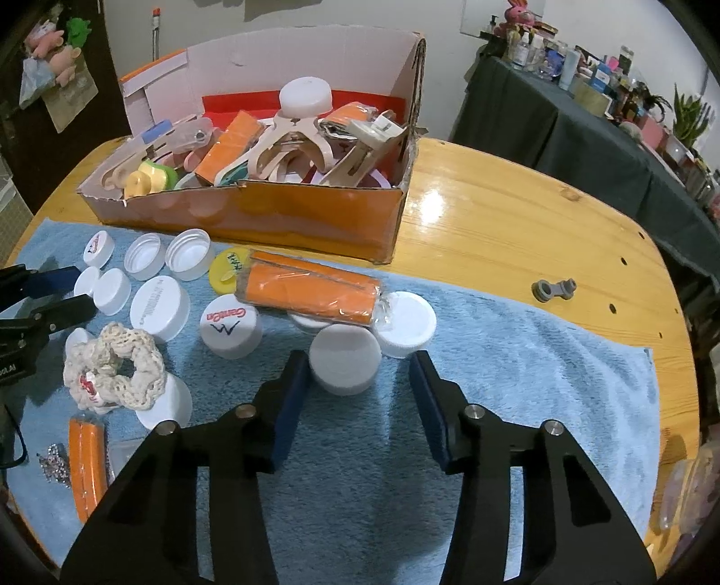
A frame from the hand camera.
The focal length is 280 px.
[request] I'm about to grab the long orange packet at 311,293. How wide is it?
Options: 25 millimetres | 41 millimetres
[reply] 25 millimetres
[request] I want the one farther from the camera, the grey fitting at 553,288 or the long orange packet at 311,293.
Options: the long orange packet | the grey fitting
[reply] the grey fitting
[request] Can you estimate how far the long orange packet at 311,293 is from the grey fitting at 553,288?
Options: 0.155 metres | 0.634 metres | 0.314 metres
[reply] 0.155 metres
